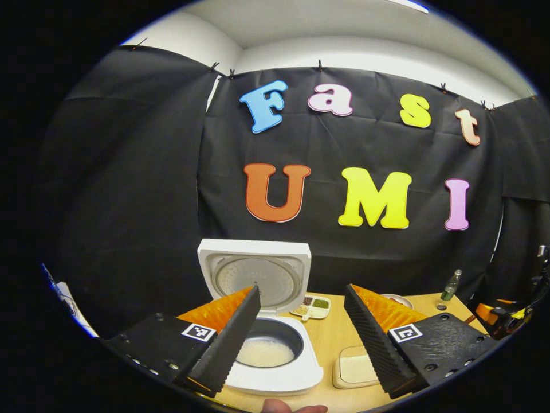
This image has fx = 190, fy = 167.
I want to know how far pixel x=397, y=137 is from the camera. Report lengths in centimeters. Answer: It's about 69.9 cm away.
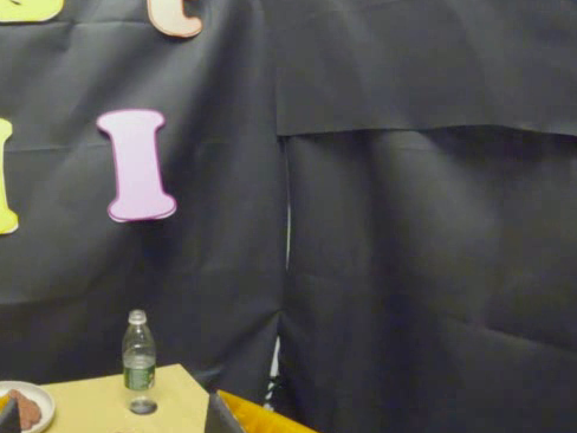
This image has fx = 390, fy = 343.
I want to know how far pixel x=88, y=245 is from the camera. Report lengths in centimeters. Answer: It's about 77.7 cm away.
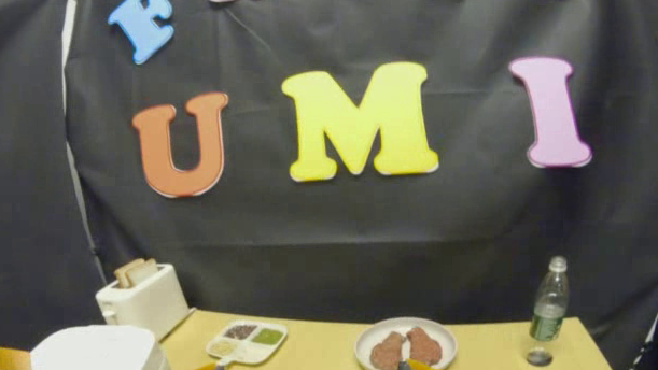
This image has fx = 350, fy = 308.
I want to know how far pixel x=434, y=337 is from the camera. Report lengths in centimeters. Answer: It's about 62.0 cm away.
